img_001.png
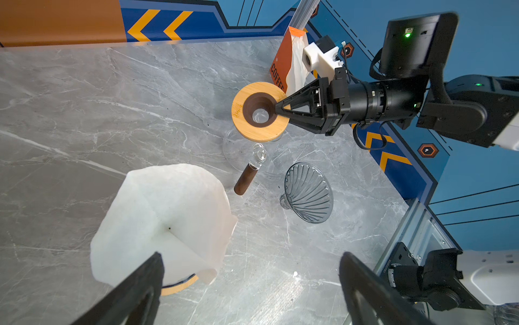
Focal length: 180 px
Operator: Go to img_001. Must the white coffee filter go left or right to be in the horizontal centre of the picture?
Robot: Right.
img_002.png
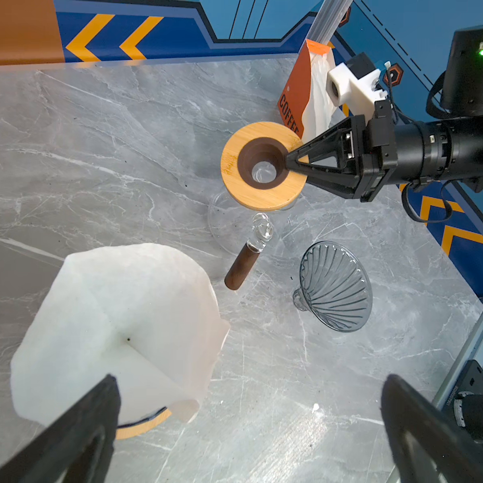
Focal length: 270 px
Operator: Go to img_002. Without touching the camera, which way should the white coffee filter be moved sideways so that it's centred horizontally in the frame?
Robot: Right.
